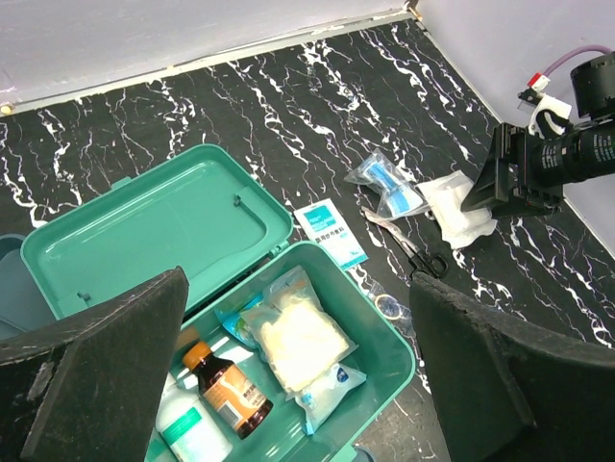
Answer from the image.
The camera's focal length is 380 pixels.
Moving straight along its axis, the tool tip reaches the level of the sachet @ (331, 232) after 24 centimetres.
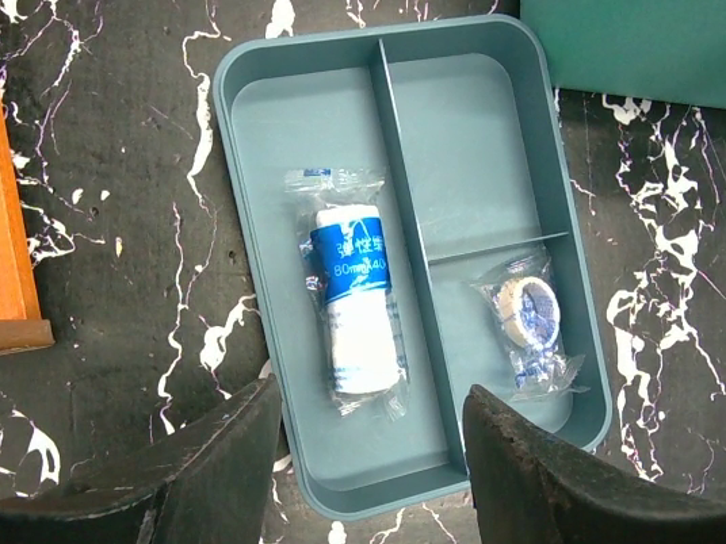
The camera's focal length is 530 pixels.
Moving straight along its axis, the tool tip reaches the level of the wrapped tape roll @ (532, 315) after 9 centimetres.
